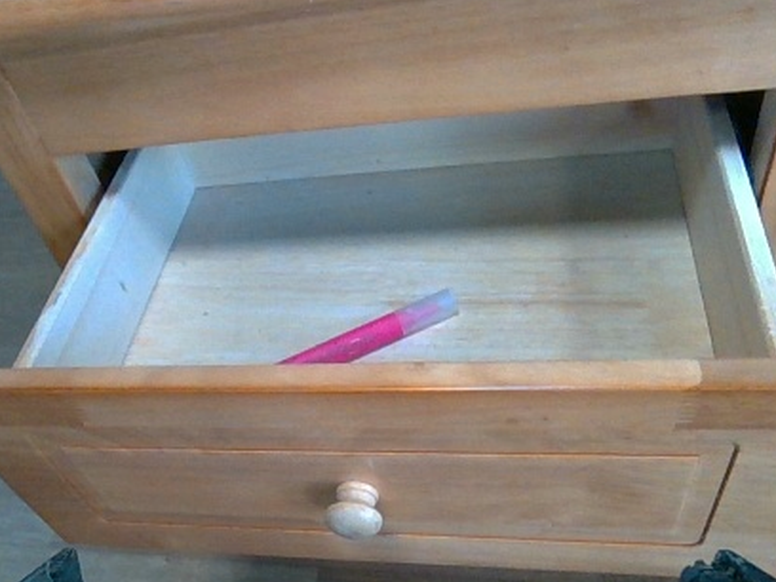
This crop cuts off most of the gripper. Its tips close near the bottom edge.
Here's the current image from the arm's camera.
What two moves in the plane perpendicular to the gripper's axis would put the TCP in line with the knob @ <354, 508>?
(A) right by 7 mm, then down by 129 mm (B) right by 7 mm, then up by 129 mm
A
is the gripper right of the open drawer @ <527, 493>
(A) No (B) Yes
A
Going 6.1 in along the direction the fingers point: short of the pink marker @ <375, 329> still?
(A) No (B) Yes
B
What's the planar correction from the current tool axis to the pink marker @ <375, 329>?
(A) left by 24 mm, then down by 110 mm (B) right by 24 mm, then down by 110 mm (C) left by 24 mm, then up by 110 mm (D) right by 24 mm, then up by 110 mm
B
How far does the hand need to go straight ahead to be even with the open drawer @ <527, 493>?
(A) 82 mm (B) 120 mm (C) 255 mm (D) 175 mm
D
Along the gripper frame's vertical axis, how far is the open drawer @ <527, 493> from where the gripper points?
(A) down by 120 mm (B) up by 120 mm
A
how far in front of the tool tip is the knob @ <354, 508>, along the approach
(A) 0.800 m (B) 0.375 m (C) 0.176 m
C
